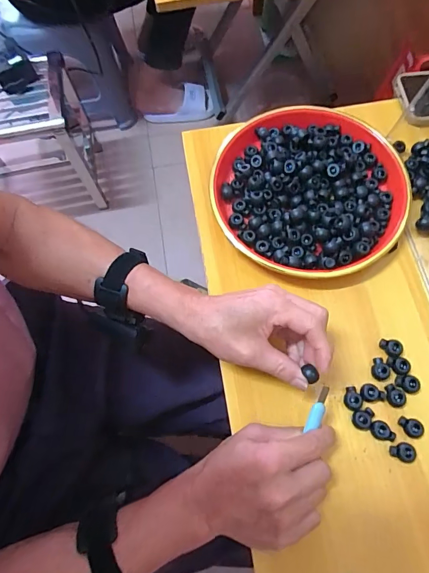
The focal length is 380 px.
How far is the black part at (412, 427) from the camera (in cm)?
36.4
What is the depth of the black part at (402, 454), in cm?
35.9
